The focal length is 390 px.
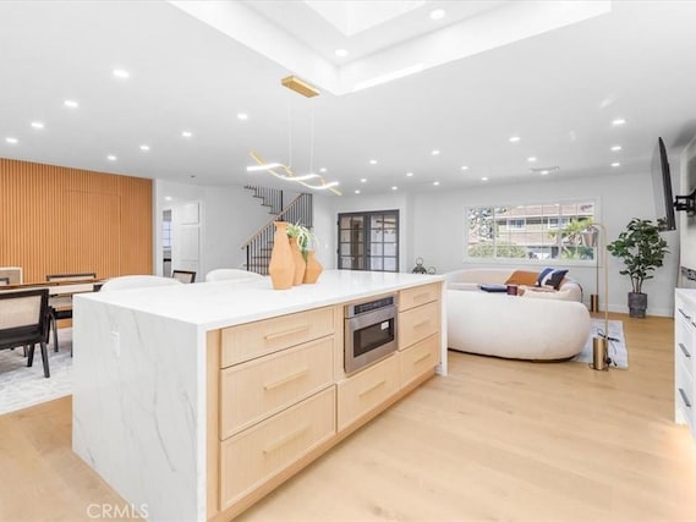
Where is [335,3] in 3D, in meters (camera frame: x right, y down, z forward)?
(-0.08, -1.66, 2.48)

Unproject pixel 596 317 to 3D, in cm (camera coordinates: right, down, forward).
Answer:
(406, 92, 636)

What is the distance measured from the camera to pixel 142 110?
3.46 metres

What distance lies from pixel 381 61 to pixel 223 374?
97.3 inches

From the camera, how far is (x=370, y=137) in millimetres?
4389

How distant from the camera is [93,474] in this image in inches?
76.4

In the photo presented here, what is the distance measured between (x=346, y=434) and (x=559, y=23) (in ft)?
8.60

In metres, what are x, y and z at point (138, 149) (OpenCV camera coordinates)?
(-2.65, -1.41, 4.87)

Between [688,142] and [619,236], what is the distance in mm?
2491

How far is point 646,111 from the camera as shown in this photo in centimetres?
355

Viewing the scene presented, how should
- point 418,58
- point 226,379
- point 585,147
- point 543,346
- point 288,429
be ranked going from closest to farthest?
point 226,379 < point 288,429 < point 418,58 < point 543,346 < point 585,147

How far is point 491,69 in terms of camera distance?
2668mm

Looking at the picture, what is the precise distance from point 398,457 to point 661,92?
3423 millimetres

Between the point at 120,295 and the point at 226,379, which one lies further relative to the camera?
the point at 120,295

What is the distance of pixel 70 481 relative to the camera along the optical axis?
1893mm

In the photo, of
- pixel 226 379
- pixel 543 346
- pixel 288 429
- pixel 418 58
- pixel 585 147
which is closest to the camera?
pixel 226 379

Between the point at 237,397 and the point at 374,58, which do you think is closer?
the point at 237,397

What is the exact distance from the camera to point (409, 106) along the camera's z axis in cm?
340

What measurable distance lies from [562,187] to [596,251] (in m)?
1.34

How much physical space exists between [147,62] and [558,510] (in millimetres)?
3401

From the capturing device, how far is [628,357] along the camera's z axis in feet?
13.0

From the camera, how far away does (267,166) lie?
9.38 feet

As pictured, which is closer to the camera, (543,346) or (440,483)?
(440,483)
